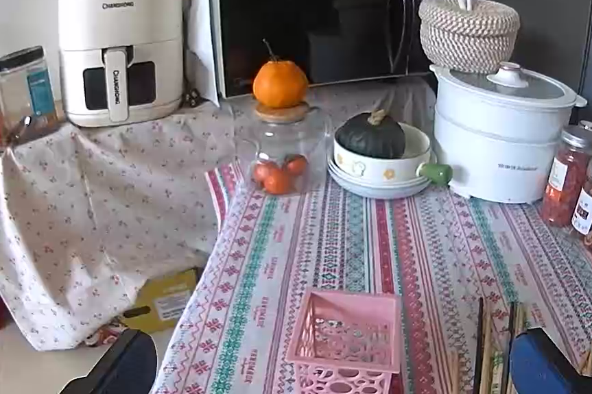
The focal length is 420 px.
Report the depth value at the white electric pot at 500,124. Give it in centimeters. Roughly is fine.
roughly 55 cm
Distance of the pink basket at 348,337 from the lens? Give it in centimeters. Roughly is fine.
roughly 35 cm
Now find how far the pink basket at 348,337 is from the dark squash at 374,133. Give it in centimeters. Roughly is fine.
roughly 35 cm
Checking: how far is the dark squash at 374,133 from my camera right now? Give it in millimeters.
roughly 612 mm
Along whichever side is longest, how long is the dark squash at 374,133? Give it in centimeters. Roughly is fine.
roughly 10 cm
